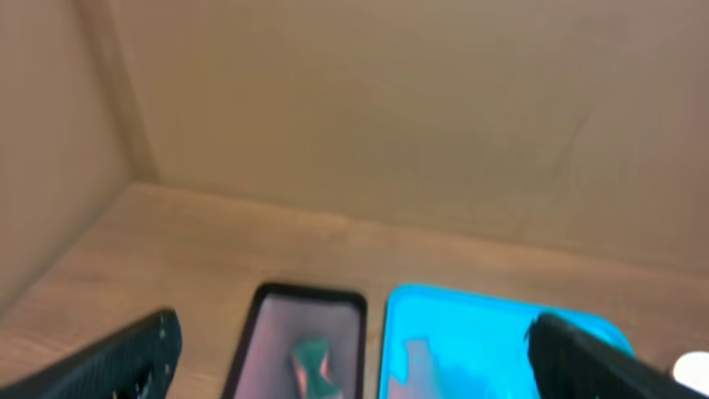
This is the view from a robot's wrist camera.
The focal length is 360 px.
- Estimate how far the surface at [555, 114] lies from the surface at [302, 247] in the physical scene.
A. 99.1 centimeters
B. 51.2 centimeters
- B
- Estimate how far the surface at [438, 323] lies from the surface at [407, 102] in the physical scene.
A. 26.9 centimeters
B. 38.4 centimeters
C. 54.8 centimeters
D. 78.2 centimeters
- B
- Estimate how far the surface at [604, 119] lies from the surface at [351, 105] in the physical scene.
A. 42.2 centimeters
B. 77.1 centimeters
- A
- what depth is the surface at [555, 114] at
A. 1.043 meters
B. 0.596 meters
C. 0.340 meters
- B
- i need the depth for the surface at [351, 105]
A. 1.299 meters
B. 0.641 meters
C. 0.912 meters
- B
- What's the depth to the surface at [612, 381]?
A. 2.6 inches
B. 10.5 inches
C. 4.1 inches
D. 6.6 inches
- A
